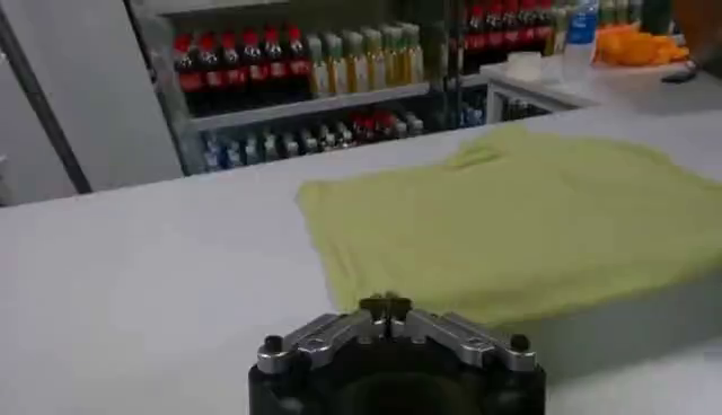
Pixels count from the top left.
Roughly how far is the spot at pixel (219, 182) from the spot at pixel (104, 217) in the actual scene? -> The real-world distance between the spot at pixel (219, 182) and the spot at pixel (104, 217) is approximately 6.8 in.
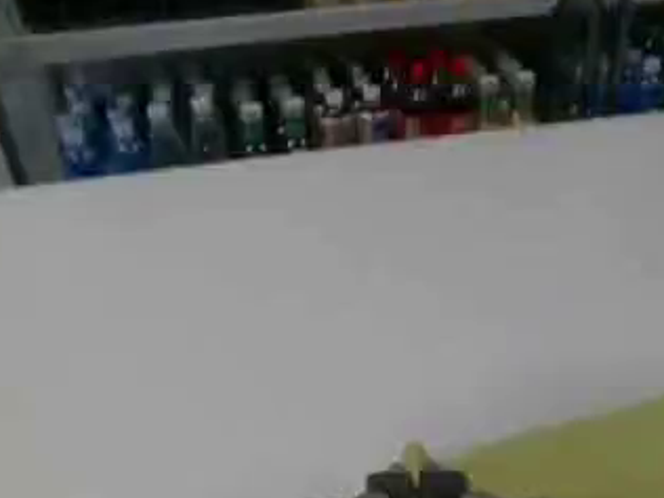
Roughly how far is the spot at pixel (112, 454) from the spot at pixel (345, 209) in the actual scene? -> The real-world distance between the spot at pixel (112, 454) and the spot at pixel (345, 209) is approximately 8.4 in.
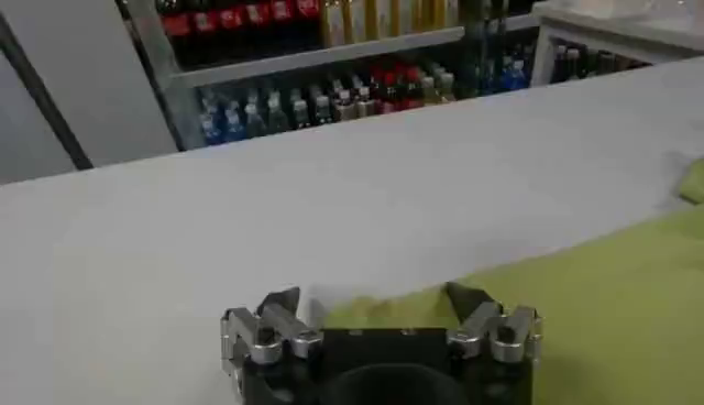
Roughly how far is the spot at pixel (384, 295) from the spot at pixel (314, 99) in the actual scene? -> The real-world distance between the spot at pixel (384, 295) and the spot at pixel (314, 99) is approximately 39.8 in.
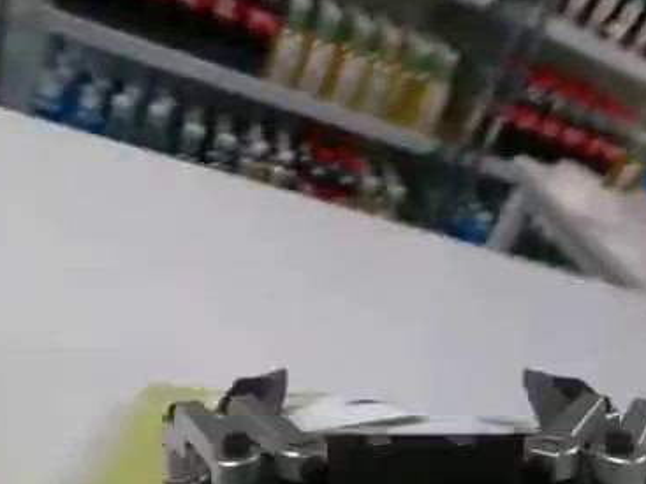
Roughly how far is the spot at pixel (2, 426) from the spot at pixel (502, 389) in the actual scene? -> The real-world distance between the spot at pixel (2, 426) and the spot at pixel (502, 389) is approximately 13.1 in.
